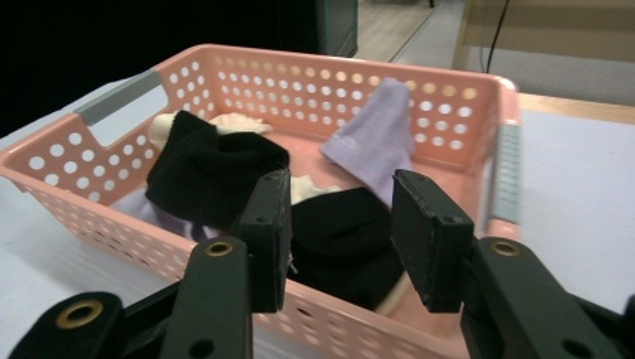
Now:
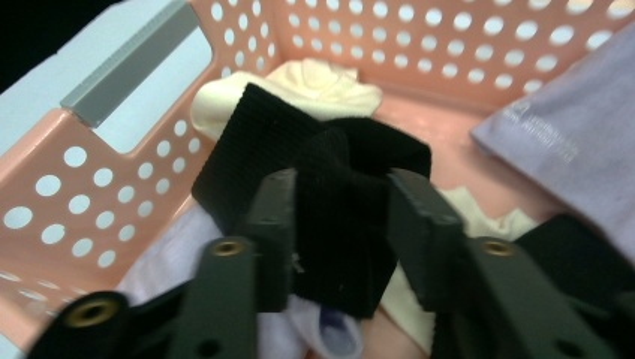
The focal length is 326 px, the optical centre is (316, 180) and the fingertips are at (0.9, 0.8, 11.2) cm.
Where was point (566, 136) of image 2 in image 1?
[357, 143]
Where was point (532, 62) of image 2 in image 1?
[350, 110]
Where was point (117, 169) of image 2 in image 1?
[97, 153]
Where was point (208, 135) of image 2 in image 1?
[158, 147]
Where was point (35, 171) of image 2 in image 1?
[52, 140]
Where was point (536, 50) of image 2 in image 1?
[349, 103]
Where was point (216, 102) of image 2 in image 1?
[164, 124]
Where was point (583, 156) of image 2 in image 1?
[362, 151]
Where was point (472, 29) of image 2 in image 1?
[317, 92]
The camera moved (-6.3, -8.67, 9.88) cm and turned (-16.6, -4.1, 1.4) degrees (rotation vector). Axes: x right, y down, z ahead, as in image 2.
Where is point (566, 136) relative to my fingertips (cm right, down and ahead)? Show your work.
Match in image 1: (357, 143)
Lens distortion: small
Without the rotation = (357, 143) rotated by (16.6, 4.1, -1.4) degrees = (383, 39)
Parallax in x = 383 - 566 = -183 px
Pixels from centre = 383 - 316 = 67 px
Depth = (focal length * move right - pixels from centre * move ahead) / parallax = (326 * (-6.3) - 67 * 9.88) / (-183) = (-2053.8 - 661.96) / (-183) = -2715.76 / (-183) = 14.8 cm
Right of the camera ~ 11.5 cm
Down from the camera ~ -2.0 cm
Offset = (right, down, depth) - fingertips = (11.5, -2.0, 14.8) - (0.9, 0.8, 11.2) = (10.6, -2.8, 3.6) cm
Is that point where the fingertips would close? no
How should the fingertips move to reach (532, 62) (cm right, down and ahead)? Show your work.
Match in image 1: (350, 110)
Lens distortion: small
Without the rotation = (350, 110) rotated by (16.6, 4.1, -1.4) degrees = (376, -1)
Parallax in x = 376 - 532 = -156 px
Pixels from centre = 376 - 316 = 60 px
Depth = (focal length * move right - pixels from centre * move ahead) / parallax = (326 * (-6.3) - 60 * 9.88) / (-156) = (-2053.8 - 592.8) / (-156) = -2646.6 / (-156) = 17.0 cm
Right of the camera = (x - centre x) * depth / focal length = (532 - 316) * 17.0 / 326 = 11.3 cm
Down from the camera = (y - centre y) * depth / focal length = (62 - 180) * 17.0 / 326 = -6.2 cm
Offset = (right, down, depth) - fingertips = (11.3, -6.2, 17.0) - (0.9, 0.8, 11.2) = (10.4, -7.0, 5.8) cm
Is that point where the fingertips would close? no
